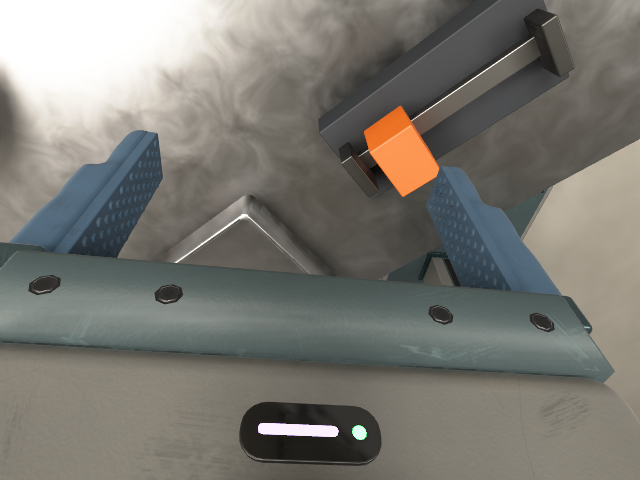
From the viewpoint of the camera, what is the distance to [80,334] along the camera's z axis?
0.06 meters

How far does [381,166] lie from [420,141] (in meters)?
0.05

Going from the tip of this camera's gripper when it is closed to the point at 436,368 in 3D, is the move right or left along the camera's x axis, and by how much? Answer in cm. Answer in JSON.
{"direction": "right", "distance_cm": 2.8}

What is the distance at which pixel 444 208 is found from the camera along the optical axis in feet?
0.50

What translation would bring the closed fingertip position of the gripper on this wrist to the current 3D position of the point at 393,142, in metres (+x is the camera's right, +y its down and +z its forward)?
(0.083, -0.072, 0.243)

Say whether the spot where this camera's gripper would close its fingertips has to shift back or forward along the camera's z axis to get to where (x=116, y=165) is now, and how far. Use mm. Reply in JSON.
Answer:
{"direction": "back", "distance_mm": 36}

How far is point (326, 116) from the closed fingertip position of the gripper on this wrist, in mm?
351

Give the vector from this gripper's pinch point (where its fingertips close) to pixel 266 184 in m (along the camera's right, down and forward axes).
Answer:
(-0.072, -0.054, 0.423)

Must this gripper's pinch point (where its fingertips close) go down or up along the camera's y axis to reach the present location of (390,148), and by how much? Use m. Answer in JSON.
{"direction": "up", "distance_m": 0.067}

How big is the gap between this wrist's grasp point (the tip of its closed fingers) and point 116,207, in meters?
0.07

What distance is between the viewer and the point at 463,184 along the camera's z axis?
0.15 meters

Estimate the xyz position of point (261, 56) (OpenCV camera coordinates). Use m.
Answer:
(-0.070, -0.221, 0.475)

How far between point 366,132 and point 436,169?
89mm

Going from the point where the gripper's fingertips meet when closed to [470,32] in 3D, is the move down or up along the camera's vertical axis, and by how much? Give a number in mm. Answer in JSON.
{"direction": "up", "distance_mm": 186}

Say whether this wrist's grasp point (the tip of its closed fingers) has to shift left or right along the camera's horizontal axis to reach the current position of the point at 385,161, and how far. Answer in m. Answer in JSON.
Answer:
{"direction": "right", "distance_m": 0.077}

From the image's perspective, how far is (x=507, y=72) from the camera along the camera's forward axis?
0.42 meters

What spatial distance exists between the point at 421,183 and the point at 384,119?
0.08m

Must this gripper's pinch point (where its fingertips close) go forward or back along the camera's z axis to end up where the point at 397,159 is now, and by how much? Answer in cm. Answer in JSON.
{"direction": "forward", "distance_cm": 25.5}

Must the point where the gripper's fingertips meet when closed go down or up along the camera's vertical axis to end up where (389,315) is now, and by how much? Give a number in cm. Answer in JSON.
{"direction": "down", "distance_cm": 4.2}

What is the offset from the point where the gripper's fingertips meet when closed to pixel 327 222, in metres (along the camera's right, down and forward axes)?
(0.019, 0.000, 0.469)
